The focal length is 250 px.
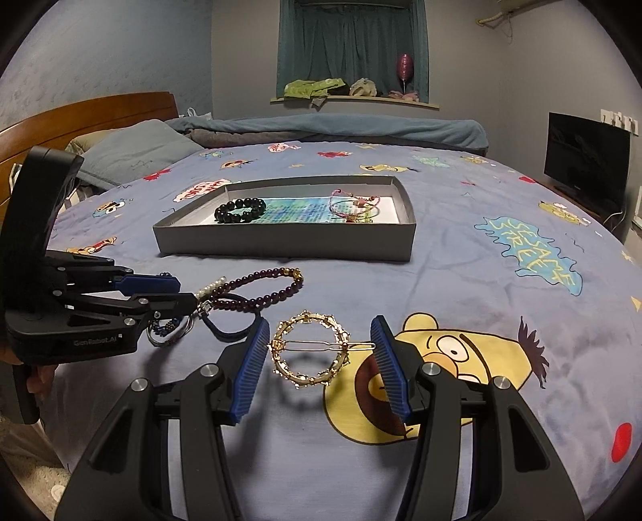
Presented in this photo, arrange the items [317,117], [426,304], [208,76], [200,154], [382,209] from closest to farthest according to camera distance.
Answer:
1. [426,304]
2. [382,209]
3. [200,154]
4. [317,117]
5. [208,76]

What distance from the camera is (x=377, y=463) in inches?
3.39

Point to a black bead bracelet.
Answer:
(240, 211)

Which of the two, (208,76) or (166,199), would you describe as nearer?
(166,199)

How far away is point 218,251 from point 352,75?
2.877 metres

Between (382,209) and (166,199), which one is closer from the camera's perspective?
(382,209)

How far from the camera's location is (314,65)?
2.166 m

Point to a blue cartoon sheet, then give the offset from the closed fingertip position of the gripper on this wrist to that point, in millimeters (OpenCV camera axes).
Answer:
[482, 281], offset (136, -21, 44)

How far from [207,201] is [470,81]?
2618 millimetres

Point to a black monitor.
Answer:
(586, 152)

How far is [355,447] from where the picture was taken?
0.096 metres

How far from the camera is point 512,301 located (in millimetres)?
148

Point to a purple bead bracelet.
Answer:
[261,287]

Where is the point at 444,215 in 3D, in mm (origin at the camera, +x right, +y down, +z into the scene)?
(174, -66, 304)

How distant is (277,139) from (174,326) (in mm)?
1188

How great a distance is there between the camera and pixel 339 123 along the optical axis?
1109mm

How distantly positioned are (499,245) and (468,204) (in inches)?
5.32

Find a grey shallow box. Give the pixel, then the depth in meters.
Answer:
(281, 241), 0.222 meters

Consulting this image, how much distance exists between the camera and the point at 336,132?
3.656ft

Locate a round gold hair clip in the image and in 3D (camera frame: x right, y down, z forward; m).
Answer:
[309,349], at (-0.004, 0.048, 0.131)

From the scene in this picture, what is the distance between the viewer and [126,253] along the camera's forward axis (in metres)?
0.274

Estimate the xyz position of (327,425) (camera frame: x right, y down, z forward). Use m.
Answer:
(0.005, 0.084, 0.107)

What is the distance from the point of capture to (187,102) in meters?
1.621
